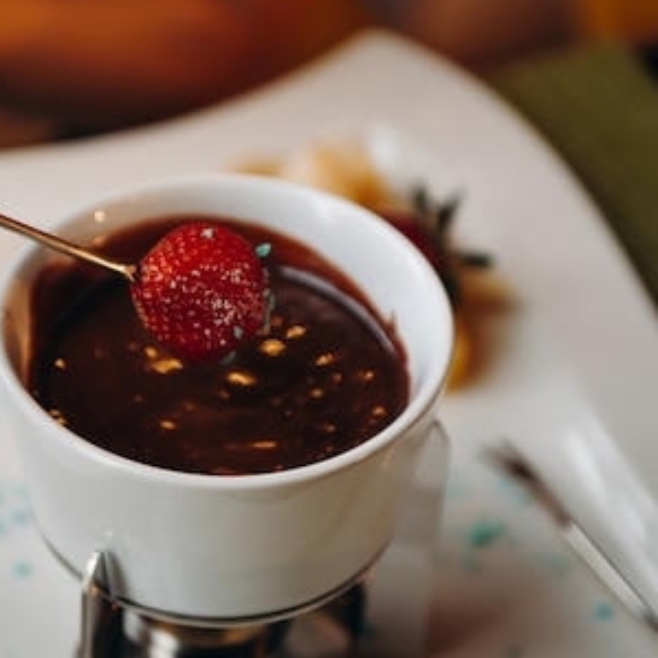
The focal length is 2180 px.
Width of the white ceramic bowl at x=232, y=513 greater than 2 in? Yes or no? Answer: Yes.
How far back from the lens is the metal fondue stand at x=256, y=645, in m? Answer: Approximately 0.510 m.
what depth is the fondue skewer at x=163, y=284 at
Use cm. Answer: That's 47.7 cm.
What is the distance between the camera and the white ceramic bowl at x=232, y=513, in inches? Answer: Roughly 17.6 in.
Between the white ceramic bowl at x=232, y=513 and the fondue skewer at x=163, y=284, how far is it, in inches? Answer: It comes to 2.3 in.
